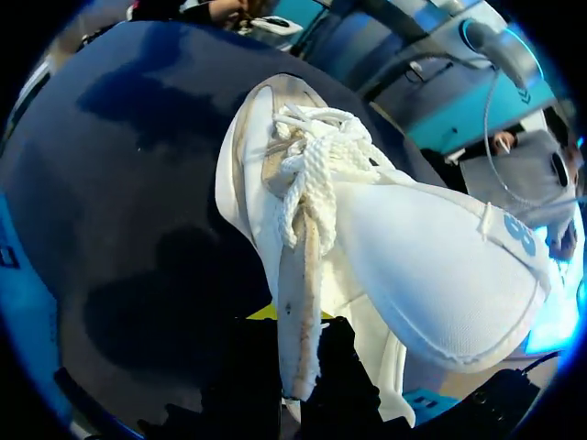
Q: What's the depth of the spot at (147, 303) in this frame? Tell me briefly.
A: From the viewpoint of this photo, the spot at (147, 303) is 15.7 centimeters away.
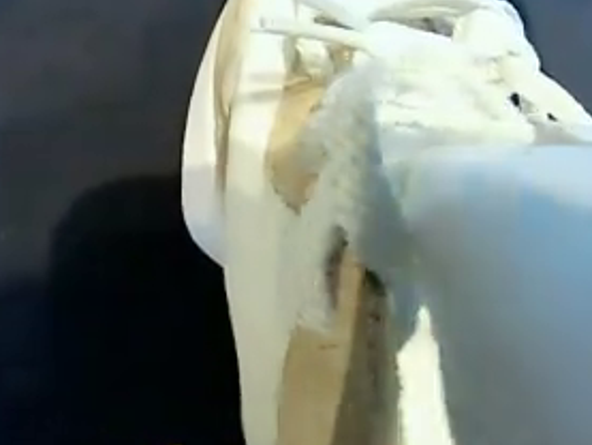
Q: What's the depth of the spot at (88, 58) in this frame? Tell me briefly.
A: From the viewpoint of this photo, the spot at (88, 58) is 15.1 centimeters away.
